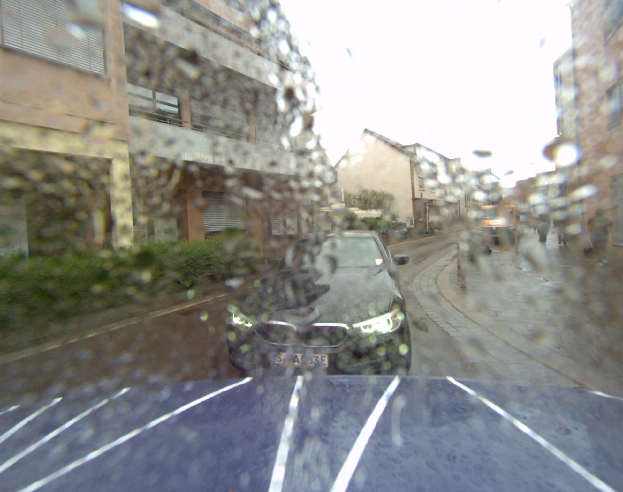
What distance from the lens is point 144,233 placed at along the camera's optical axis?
9257mm

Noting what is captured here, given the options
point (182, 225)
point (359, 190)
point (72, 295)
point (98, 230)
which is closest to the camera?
point (72, 295)

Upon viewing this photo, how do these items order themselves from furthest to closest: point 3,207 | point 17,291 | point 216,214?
point 216,214, point 3,207, point 17,291

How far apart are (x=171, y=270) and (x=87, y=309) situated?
5.18ft

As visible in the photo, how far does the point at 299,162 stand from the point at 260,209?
8.83ft

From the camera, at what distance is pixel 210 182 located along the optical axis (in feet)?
35.9

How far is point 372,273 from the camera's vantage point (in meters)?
4.63

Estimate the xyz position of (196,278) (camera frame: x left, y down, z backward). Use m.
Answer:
(2.73, 0.75, -6.81)

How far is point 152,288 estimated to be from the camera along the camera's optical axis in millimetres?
5859

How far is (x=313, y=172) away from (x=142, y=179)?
7.06 m

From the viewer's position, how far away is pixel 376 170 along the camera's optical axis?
96.6 ft

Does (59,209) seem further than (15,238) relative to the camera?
Yes

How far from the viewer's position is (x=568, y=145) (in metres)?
15.7

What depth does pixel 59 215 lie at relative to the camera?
8.32 meters

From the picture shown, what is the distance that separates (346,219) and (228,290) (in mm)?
11867

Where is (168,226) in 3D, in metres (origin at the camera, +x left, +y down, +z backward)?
(4.98, -0.69, -9.88)

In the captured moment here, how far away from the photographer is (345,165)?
31668 millimetres

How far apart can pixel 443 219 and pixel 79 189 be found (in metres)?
33.4

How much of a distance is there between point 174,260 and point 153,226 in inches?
157

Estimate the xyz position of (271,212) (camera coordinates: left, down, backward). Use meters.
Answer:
(1.86, -1.58, -13.39)

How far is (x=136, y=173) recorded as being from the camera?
352 inches

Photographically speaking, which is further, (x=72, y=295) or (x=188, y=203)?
(x=188, y=203)

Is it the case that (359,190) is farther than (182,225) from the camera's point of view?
Yes
